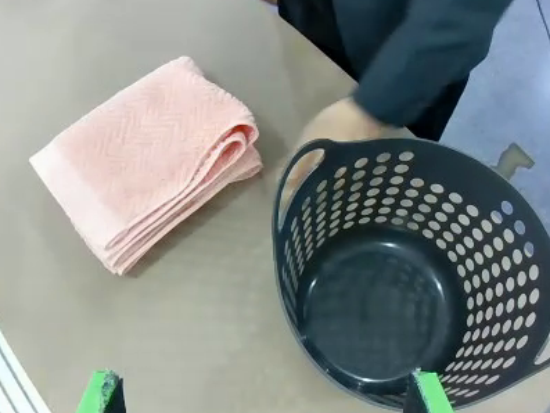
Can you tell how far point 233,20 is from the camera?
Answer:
30.0 inches
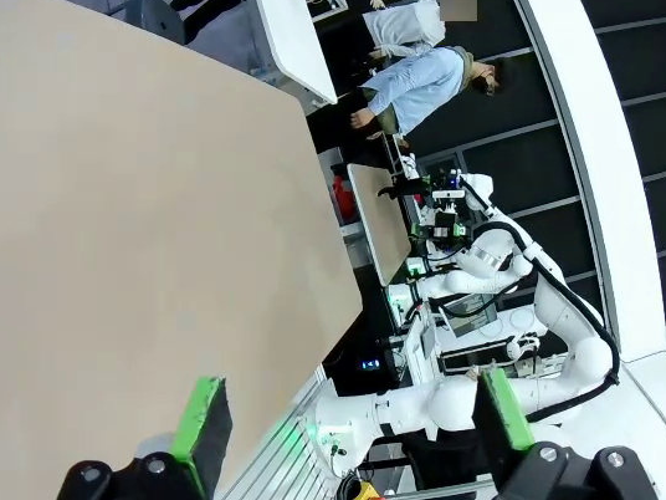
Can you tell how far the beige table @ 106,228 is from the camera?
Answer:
16.6 inches
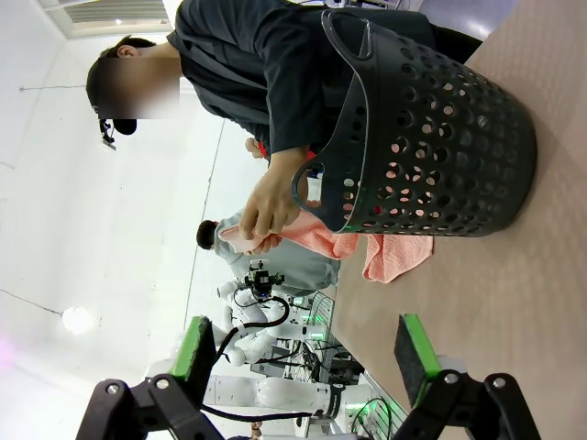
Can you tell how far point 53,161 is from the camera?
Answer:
160.3 inches
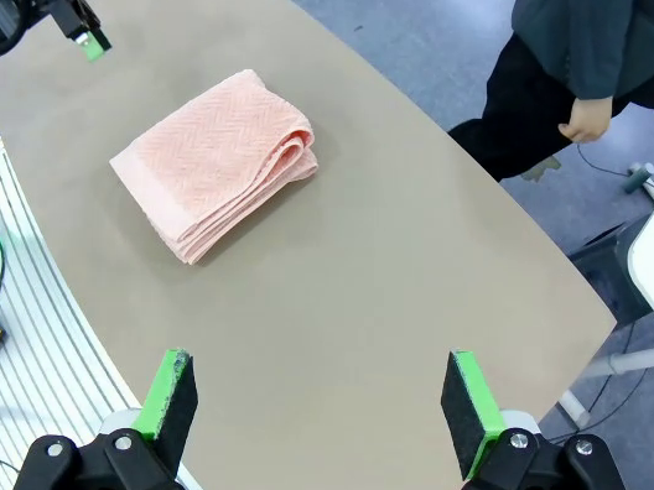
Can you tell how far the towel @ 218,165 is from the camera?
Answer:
23.1 inches
